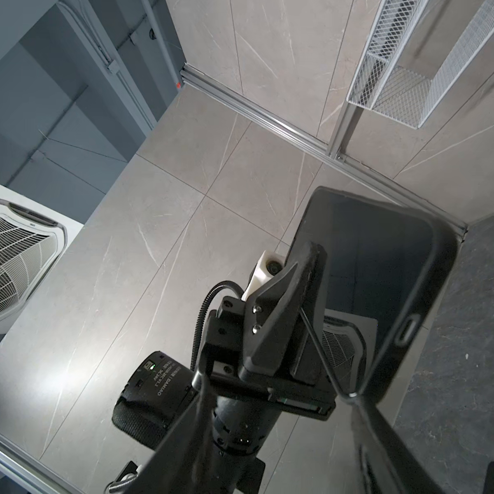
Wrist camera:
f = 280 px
Tell me how much farther the gripper must advance to line up with the black phone case at 437,274. Use meters.
=> 0.011 m
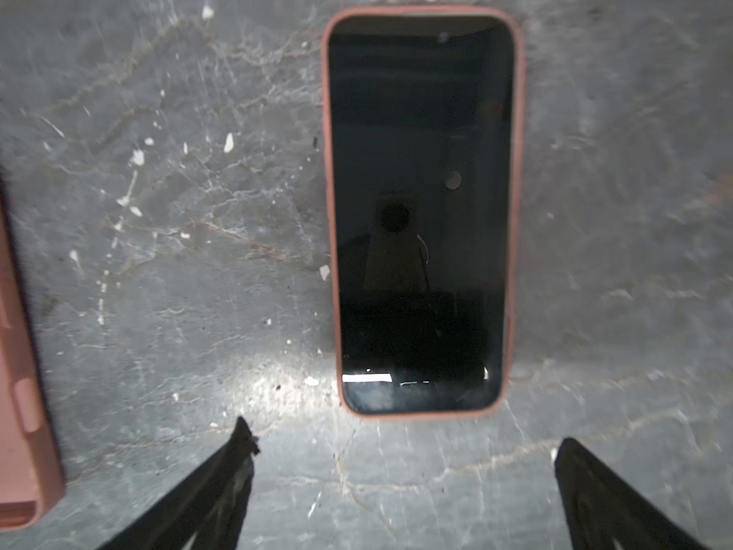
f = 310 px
Tell me how much farther the gripper must advance to line up with the cased phone. Use meters.
=> 0.067 m
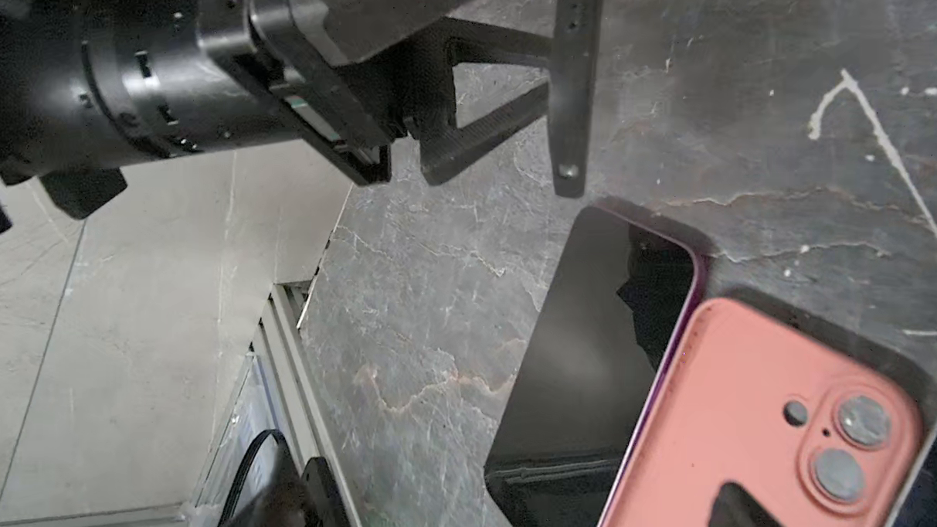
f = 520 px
Tell me how much farther the gripper must advance to line up with the pink case at 702,467. Use meters.
=> 0.067 m
